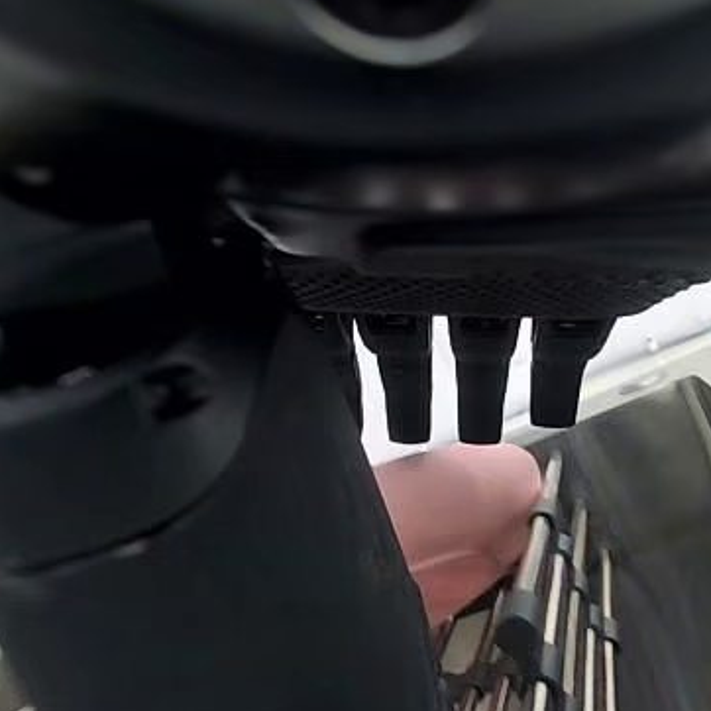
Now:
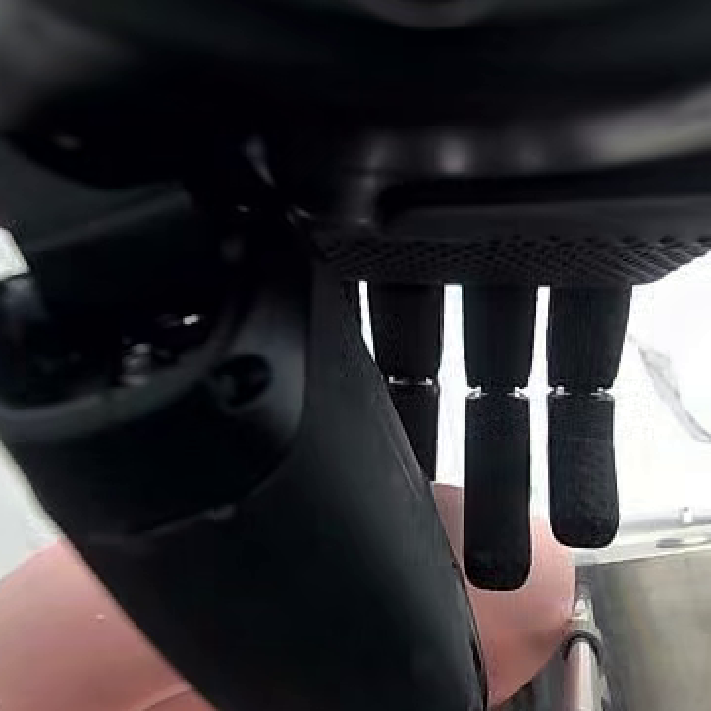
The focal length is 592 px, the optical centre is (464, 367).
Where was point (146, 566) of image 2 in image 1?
on the gripper
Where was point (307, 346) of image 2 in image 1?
on the gripper
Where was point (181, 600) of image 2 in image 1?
on the gripper
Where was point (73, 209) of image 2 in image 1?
on the gripper
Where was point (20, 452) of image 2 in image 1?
on the gripper
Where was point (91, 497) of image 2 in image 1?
on the gripper
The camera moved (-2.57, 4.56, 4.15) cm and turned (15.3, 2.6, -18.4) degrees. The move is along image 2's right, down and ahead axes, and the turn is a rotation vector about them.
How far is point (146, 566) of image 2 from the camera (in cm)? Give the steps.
In image 1: it moves with the camera, so can't triangulate
Depth ≈ 5.3 cm
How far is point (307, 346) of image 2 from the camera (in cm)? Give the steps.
In image 1: it moves with the camera, so can't triangulate
Depth ≈ 5.7 cm
